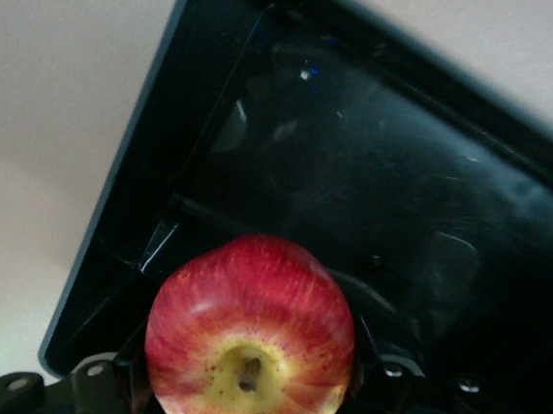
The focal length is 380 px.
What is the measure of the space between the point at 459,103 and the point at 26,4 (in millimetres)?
277

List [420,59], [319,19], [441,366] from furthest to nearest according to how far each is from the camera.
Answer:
[441,366] → [319,19] → [420,59]

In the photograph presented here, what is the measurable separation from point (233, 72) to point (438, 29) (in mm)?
123

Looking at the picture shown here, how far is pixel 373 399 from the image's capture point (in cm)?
10.0

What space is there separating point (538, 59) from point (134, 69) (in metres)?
0.246

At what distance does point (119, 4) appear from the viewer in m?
0.231

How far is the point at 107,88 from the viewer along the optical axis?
0.823ft

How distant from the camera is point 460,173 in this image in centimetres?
24.0

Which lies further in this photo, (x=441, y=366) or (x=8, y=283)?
(x=8, y=283)

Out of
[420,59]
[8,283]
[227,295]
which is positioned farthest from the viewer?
[8,283]

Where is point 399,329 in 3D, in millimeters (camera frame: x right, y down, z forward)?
(95, 95, 288)

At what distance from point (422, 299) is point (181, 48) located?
23.4cm

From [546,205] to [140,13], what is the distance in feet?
0.938

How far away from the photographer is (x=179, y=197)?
271 mm

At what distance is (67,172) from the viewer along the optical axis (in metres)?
0.278

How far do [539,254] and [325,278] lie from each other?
0.680 ft

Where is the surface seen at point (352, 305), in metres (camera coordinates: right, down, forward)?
(0.058, 0.075, 0.286)

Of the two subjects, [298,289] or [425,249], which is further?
[425,249]

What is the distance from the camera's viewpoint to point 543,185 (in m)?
0.236

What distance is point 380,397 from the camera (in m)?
0.102

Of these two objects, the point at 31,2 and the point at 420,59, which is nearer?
the point at 420,59

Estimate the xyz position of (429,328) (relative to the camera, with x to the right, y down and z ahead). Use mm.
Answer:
(117, 93, 285)

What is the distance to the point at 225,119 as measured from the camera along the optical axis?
0.246 metres
